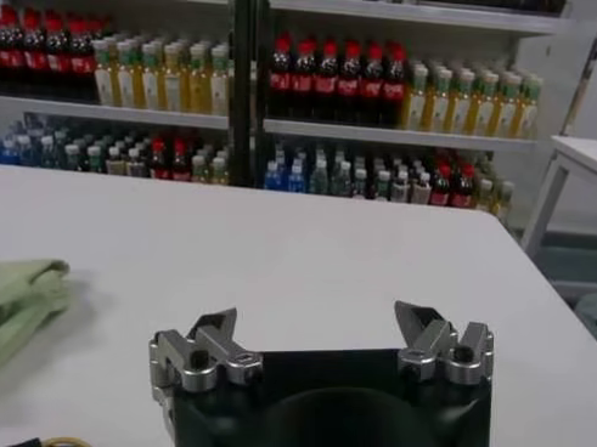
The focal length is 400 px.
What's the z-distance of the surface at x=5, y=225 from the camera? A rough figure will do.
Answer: 49 centimetres
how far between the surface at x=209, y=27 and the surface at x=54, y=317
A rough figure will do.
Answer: 137 centimetres
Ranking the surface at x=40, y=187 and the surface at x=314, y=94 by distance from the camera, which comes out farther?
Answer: the surface at x=314, y=94
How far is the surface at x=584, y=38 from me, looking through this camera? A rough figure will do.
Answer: 110 centimetres
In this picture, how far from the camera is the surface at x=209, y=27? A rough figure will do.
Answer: 146 centimetres
